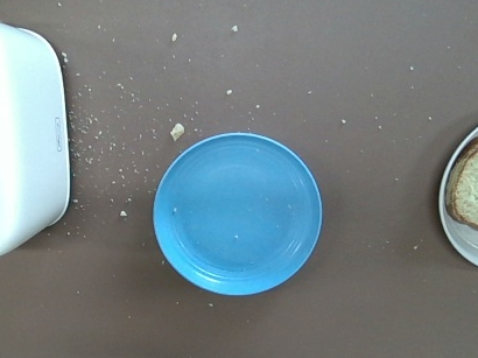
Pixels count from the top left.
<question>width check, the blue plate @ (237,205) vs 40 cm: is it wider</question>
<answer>no</answer>
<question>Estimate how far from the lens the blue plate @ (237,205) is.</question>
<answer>about 54.9 cm</answer>
